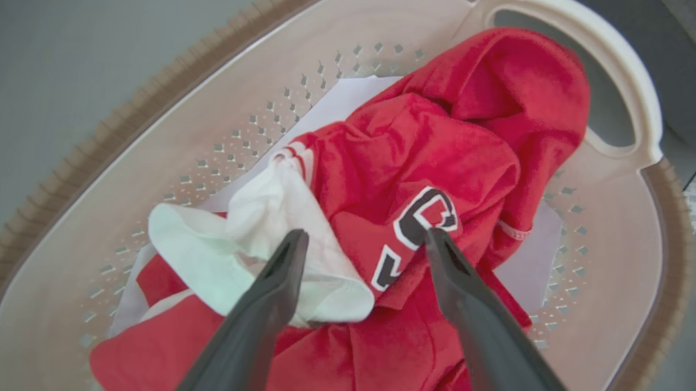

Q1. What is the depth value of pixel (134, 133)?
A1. 12.9 centimetres

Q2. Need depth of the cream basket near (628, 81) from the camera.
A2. 11.0 centimetres

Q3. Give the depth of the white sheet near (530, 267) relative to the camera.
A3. 19.6 centimetres

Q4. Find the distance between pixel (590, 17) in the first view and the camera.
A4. 10.9 centimetres

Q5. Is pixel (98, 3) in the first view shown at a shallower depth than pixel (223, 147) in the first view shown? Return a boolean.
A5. false

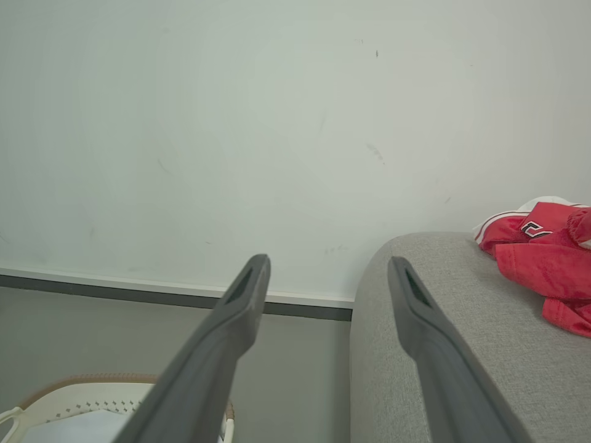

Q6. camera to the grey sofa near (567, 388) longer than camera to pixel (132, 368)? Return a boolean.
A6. false

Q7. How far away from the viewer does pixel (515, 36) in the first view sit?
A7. 12.4 centimetres

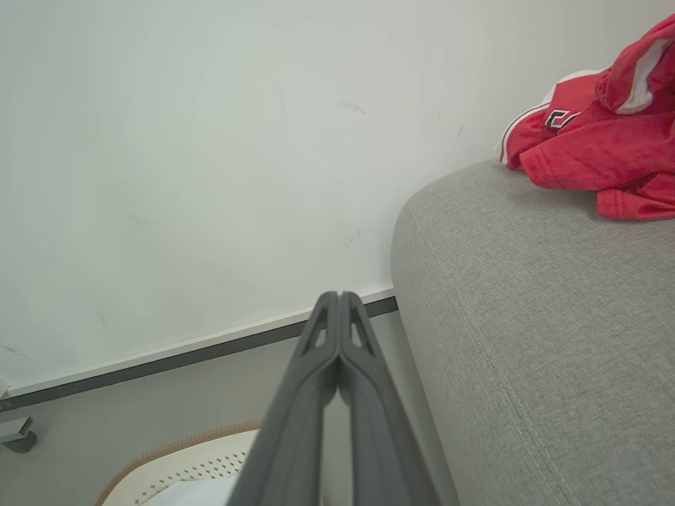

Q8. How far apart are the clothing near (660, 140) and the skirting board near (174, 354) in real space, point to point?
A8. 88.1 centimetres

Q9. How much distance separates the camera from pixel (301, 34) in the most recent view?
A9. 50.4 centimetres

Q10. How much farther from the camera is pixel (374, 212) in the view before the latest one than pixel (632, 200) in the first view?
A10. 48.0 centimetres

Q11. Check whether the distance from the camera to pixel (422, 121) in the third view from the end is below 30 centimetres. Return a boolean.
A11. true

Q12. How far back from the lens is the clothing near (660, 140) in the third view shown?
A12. 24.0 centimetres

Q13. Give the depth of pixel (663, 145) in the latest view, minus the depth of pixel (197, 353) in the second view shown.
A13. 16.9 centimetres

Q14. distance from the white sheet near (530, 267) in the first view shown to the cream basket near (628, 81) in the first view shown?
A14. 13.1 centimetres

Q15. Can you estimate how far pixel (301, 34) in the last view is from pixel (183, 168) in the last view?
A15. 27.9 centimetres

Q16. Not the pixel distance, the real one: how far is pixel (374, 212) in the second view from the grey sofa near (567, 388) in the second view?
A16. 45.0 centimetres

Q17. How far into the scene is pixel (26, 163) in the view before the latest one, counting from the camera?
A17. 69.8 centimetres

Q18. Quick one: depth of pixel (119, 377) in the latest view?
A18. 82.1 centimetres

